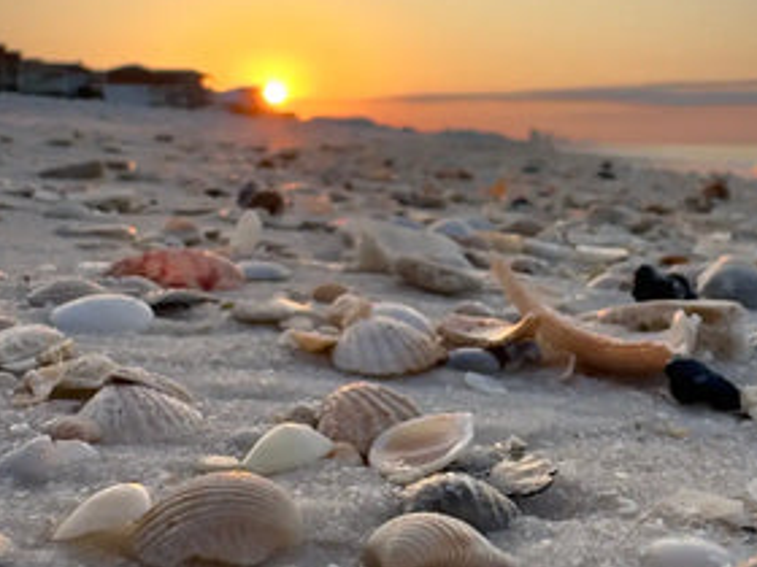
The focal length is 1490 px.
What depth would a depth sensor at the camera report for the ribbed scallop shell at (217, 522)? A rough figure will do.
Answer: 23 cm
